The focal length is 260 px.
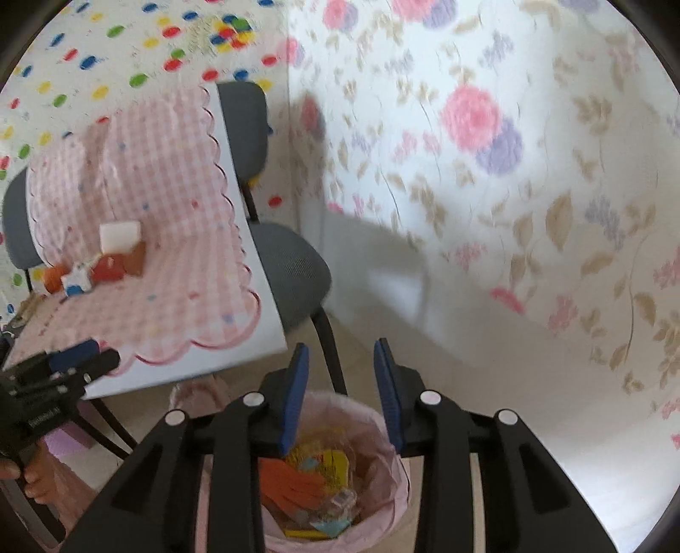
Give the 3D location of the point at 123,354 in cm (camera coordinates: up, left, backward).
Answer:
(-7.8, 24.9, -22.1)

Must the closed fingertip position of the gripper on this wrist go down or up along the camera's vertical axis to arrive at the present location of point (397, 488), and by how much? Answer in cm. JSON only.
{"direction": "down", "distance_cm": 22.8}

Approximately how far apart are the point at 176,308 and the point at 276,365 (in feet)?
1.865

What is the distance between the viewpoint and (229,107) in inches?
17.18

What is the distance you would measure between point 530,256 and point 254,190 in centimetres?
78.5

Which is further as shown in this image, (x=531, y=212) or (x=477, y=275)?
(x=477, y=275)

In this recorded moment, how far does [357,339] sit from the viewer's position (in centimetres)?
86.3

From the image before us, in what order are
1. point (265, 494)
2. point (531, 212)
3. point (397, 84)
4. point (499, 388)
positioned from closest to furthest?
point (531, 212) < point (265, 494) < point (397, 84) < point (499, 388)

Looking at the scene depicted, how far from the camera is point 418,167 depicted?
0.425 metres

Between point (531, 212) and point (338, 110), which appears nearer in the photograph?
point (531, 212)

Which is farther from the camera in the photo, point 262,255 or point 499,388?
point 499,388

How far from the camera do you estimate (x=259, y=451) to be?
0.063 metres

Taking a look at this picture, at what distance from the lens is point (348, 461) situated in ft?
1.284

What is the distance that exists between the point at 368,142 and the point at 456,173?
0.744 ft

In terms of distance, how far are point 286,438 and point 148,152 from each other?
60.9 cm

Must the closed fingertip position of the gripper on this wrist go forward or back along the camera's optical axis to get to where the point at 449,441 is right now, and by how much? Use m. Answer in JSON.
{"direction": "back", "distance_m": 0.072}

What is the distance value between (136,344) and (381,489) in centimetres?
39.7

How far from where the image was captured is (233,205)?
522mm

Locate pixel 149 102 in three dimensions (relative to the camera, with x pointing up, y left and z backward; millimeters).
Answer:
(422, 431, -363)

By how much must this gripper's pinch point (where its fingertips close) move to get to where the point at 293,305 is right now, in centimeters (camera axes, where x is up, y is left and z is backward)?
(1.6, 5.2, -16.7)

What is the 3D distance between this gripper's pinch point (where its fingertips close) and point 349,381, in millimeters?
664

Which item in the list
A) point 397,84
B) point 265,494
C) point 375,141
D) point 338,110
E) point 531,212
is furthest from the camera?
point 338,110

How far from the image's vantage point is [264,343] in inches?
10.59

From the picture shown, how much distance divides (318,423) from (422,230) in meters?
0.402

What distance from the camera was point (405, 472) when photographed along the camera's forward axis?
281mm

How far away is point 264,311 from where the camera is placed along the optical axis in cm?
28.1

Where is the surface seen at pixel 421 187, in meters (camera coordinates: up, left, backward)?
(0.183, -0.151, -0.438)
